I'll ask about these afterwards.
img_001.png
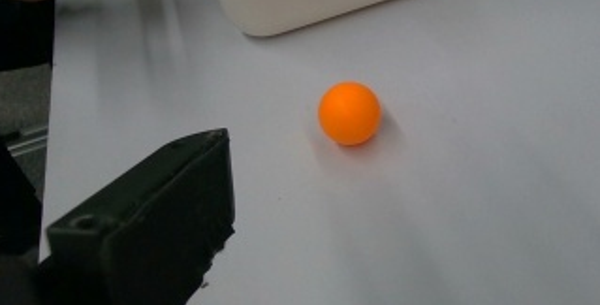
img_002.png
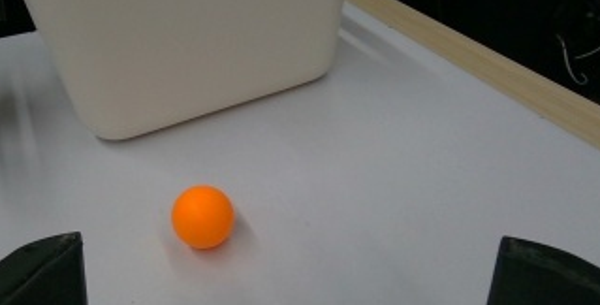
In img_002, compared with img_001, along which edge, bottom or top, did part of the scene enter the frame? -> top
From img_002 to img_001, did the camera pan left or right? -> left
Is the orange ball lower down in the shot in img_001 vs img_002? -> no
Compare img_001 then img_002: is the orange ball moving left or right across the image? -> left
